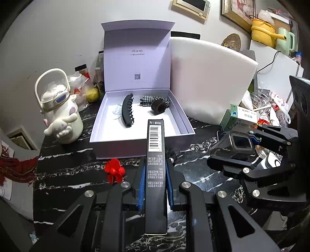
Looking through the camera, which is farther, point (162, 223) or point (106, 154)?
point (106, 154)

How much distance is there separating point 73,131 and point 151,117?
228mm

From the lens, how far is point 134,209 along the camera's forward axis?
0.220 ft

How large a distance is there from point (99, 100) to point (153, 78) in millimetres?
237

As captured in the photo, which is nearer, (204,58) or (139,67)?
(204,58)

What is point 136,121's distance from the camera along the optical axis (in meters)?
0.348

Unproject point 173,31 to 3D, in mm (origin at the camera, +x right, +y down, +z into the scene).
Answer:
(75, -392, 344)

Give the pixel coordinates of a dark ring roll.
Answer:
[158, 107]

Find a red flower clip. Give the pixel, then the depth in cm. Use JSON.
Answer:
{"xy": [114, 171], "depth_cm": 20.5}

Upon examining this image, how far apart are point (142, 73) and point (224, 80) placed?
25.6 centimetres

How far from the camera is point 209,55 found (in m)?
0.243

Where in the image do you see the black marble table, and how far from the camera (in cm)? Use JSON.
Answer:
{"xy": [64, 174], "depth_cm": 20.7}

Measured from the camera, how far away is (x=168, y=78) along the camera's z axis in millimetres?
380

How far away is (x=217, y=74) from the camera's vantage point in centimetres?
26.6

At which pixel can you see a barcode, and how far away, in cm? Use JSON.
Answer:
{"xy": [155, 138], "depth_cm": 12.0}

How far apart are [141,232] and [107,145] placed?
0.180 meters

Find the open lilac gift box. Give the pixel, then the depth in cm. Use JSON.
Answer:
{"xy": [139, 147], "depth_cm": 24.4}

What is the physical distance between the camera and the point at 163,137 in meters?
0.122

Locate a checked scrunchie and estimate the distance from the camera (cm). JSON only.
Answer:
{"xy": [149, 100], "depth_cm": 39.2}

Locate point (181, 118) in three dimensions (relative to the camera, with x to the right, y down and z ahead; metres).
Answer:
(0.074, -0.036, 0.314)

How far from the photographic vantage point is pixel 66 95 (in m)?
0.202

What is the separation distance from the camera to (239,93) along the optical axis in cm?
27.0

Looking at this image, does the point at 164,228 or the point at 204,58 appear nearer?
the point at 164,228
